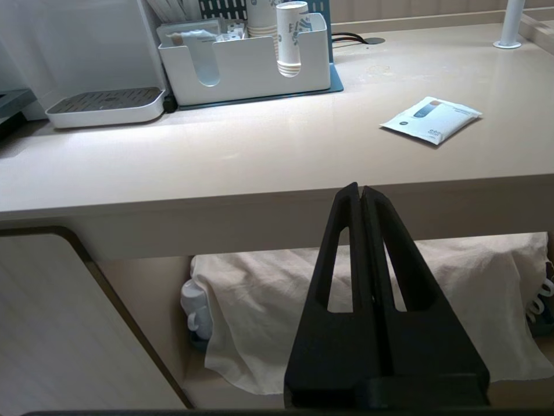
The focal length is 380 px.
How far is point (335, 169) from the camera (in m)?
0.479
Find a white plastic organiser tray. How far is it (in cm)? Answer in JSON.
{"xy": [250, 77], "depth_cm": 65.2}
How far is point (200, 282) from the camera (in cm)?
76.4
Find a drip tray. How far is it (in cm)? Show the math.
Location: (127, 105)
Edges: (46, 112), (163, 103)
Apparent size = sqrt((163 - 46)^2 + (112 - 103)^2) = 117 px
Physical size ≈ 19.2 cm
Depth = focal length * physical size / apparent size = 380 * 19.2 / 117 = 62.4 cm
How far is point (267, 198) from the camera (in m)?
0.455
